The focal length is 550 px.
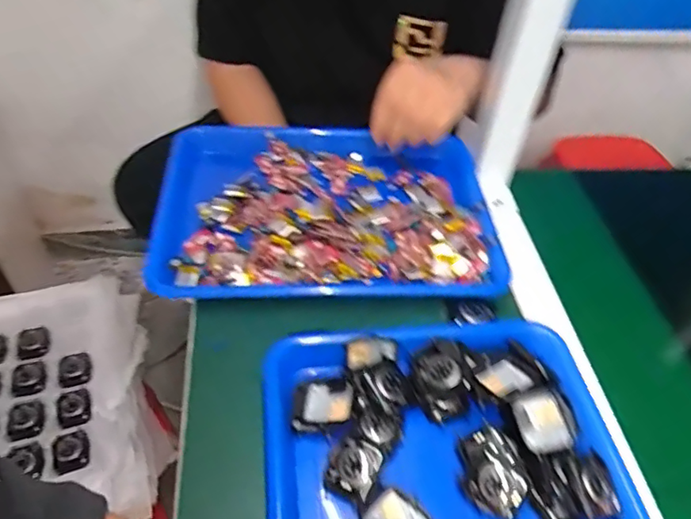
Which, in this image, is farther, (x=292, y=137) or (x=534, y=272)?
(x=292, y=137)

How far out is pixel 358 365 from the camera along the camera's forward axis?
1.441ft

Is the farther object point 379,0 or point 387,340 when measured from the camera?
point 379,0

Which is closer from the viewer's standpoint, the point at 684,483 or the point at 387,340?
the point at 387,340

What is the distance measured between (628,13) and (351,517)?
135.5cm

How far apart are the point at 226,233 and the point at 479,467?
1.020ft

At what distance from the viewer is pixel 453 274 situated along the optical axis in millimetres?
522

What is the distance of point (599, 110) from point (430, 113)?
0.91 meters

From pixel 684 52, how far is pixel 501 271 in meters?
1.01

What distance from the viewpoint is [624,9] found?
128.3 cm

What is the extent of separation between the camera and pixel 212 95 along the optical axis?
108.8 cm

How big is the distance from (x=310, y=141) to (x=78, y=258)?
3.348 feet

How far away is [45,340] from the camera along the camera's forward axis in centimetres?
69.7

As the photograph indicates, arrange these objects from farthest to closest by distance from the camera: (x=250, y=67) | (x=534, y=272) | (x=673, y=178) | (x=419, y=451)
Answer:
1. (x=250, y=67)
2. (x=673, y=178)
3. (x=534, y=272)
4. (x=419, y=451)

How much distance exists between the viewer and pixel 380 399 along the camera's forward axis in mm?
416

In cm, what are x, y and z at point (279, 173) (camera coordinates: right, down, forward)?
(-7.3, -9.4, 60.8)

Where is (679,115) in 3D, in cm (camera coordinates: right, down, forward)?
(79.4, -34.2, 131.6)

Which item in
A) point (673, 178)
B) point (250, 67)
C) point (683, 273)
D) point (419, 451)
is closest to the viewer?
point (419, 451)

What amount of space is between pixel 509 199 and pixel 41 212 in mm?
1188

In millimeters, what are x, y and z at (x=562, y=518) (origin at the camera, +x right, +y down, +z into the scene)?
(148, 177, 378)

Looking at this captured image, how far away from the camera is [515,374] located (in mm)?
425

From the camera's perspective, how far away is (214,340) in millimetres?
505

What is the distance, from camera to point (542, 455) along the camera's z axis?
389 mm
